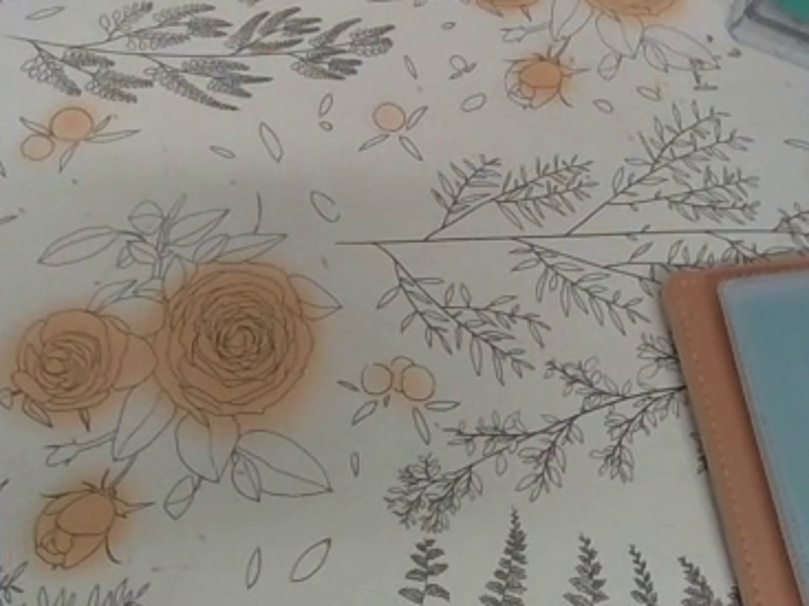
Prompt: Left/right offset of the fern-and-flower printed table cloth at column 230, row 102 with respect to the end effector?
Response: Left by 50 mm

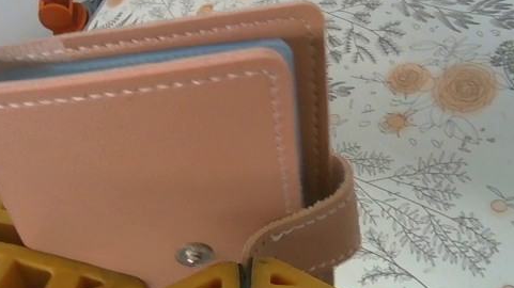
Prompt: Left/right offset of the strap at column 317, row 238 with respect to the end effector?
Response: Right by 17 mm

